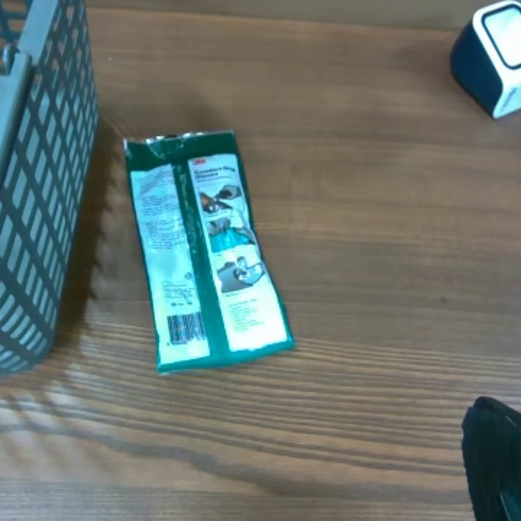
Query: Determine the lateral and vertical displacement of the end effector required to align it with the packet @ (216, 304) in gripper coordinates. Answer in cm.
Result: 0.4 centimeters left / 18.0 centimeters down
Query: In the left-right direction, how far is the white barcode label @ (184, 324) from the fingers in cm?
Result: 3.5 centimeters left
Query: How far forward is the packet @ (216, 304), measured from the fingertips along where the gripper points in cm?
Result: approximately 34.4 centimeters
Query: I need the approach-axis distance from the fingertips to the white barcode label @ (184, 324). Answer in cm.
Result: approximately 32.5 centimeters
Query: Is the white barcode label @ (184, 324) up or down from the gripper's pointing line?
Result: down
